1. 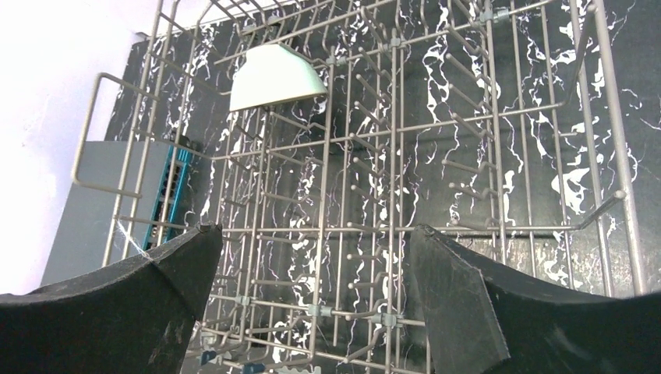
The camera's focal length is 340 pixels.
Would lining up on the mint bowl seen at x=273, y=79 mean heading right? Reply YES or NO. NO
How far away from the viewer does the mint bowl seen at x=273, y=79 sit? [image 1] 361 millimeters
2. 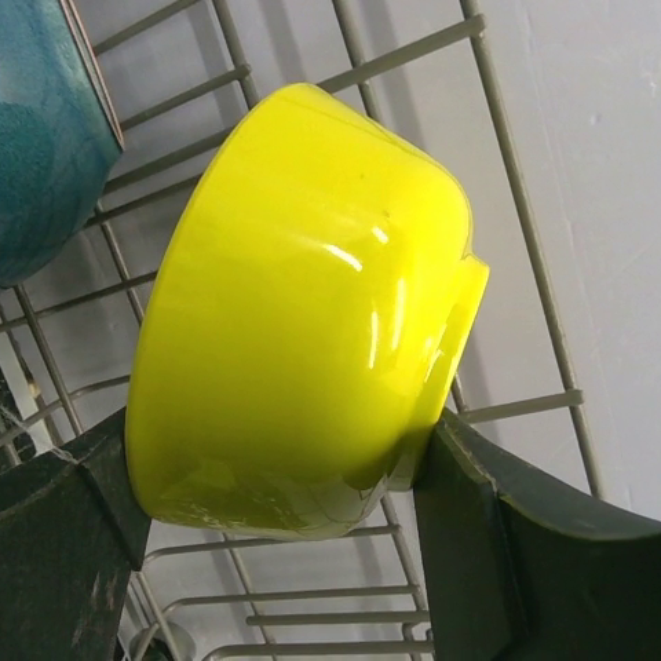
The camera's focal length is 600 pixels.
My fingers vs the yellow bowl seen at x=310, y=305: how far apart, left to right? 7 millimeters to the right
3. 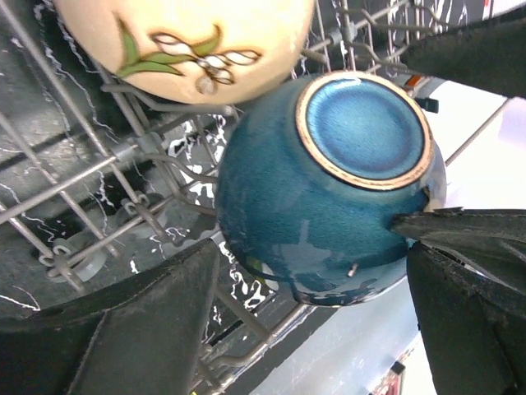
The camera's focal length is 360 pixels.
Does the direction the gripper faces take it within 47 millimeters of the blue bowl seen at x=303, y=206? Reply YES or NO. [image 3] YES
